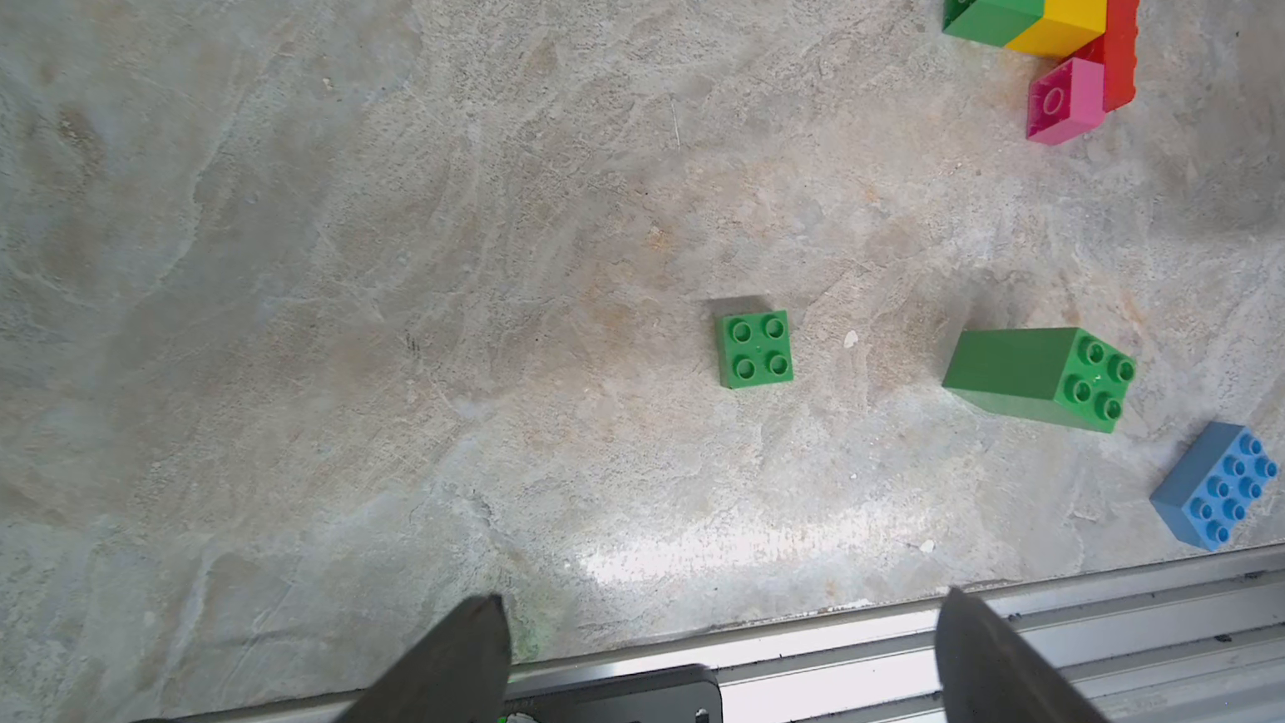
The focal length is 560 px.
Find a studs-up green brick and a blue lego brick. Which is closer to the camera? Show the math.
Studs-up green brick: pixel (1049, 374), depth ≈ 23.1 cm
Blue lego brick: pixel (1221, 475), depth ≈ 31.0 cm
Comparison: 23.1 < 31.0
Closer: studs-up green brick
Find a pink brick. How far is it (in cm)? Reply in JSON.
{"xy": [1065, 94], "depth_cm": 29.4}
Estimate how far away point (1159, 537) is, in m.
0.321
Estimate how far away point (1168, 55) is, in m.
0.335
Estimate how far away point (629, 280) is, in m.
0.264
